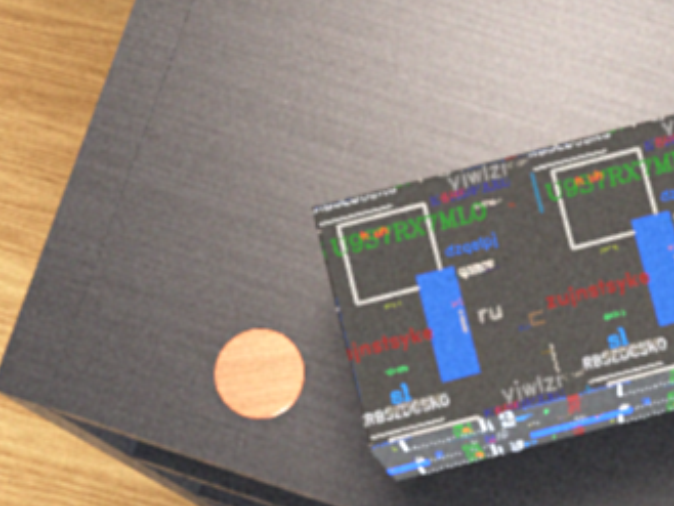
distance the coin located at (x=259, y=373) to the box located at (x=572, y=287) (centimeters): 12
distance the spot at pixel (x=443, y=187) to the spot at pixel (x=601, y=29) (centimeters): 11
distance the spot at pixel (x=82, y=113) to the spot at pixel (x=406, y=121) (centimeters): 48
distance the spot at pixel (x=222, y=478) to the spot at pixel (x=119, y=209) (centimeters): 15
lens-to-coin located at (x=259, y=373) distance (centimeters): 76
